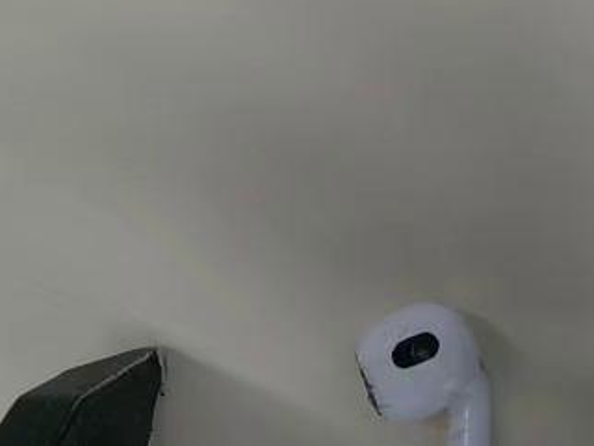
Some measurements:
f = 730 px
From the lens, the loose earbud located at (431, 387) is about 0.093 metres away.
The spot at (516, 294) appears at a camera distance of 0.101 metres.
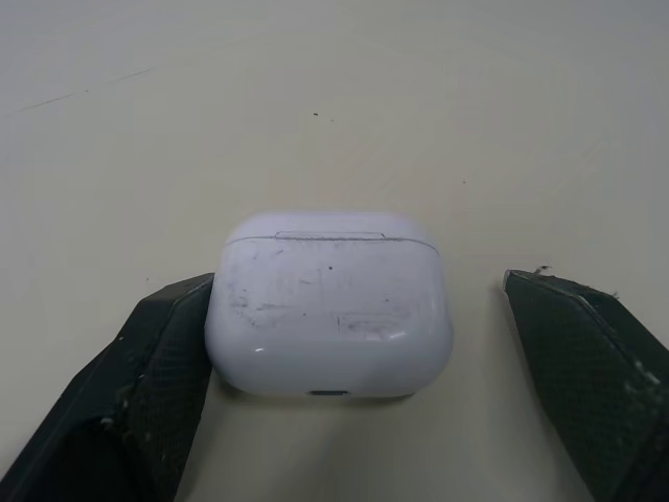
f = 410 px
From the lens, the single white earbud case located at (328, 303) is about 0.079 metres away.
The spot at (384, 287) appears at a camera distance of 0.081 metres.
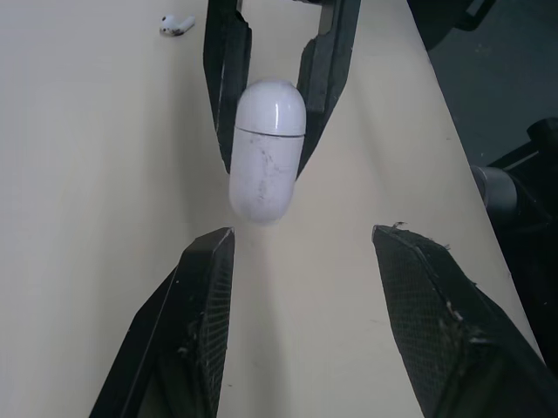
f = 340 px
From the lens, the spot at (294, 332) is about 0.186 metres away.
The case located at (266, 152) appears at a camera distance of 0.096 metres.
